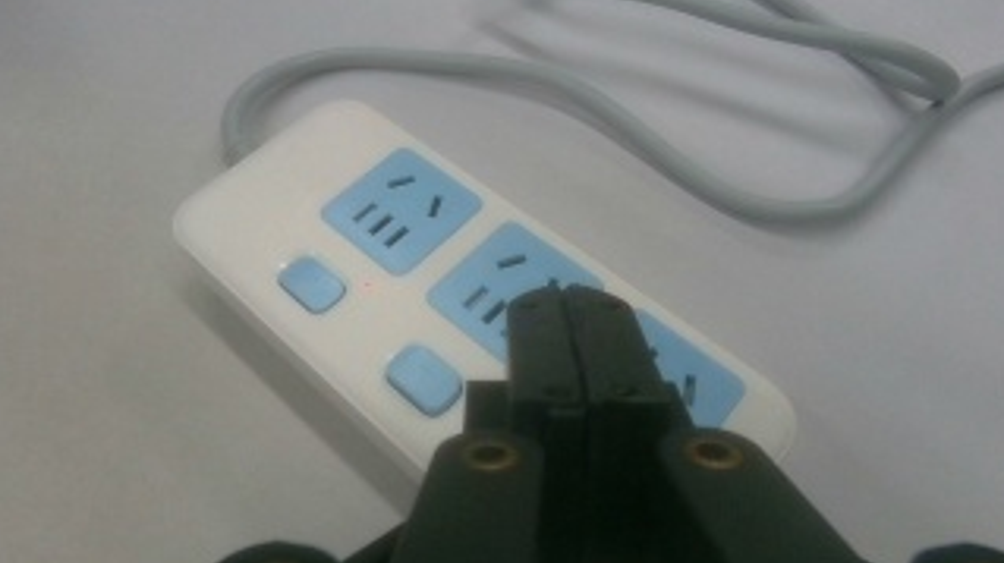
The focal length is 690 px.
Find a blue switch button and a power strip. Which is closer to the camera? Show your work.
Blue switch button: at (423, 379), depth ~ 16.3 cm
Power strip: at (363, 250), depth ~ 18.4 cm
Depths: 16.3 < 18.4
Answer: blue switch button
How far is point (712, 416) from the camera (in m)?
0.159
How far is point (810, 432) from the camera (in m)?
0.188
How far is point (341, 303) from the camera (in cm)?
17.6
